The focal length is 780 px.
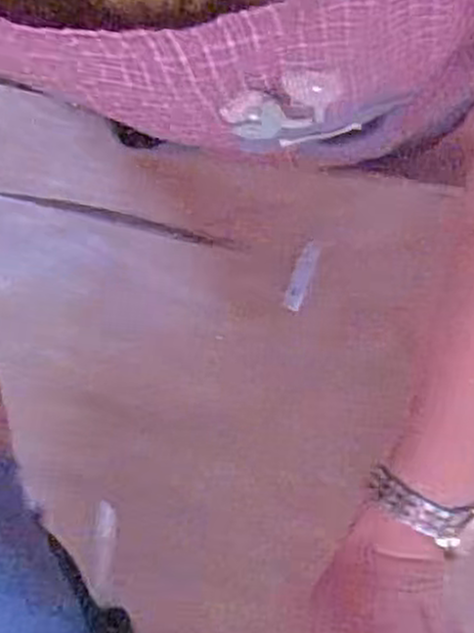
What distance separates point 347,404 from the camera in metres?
0.502

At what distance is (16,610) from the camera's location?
0.372 metres

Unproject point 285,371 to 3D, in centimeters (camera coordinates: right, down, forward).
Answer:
(3.4, 3.6, 52.0)

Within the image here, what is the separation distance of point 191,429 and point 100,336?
86 mm

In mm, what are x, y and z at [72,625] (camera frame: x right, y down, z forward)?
(-74, 141, 374)

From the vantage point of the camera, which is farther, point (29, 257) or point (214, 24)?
point (29, 257)

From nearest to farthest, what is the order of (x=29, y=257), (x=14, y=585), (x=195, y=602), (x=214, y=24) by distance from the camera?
(x=214, y=24) < (x=14, y=585) < (x=195, y=602) < (x=29, y=257)

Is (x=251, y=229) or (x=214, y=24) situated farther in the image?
(x=251, y=229)

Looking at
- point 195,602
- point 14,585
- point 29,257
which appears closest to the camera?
point 14,585

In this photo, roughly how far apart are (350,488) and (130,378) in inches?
6.27

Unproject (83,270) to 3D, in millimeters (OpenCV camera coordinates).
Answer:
(-103, -32, 536)

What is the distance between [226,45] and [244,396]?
0.308 meters

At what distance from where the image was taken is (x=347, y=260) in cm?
52.7

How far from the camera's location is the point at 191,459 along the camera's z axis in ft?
1.672

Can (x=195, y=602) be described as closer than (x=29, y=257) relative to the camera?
Yes

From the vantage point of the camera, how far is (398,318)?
505 mm

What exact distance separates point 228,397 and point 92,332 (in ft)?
0.327

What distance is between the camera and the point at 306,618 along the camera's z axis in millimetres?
463

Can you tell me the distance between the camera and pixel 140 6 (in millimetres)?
248

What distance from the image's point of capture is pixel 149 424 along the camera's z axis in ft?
1.688

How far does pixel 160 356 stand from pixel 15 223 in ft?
0.433

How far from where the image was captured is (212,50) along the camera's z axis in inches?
9.70

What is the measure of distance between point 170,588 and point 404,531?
166mm
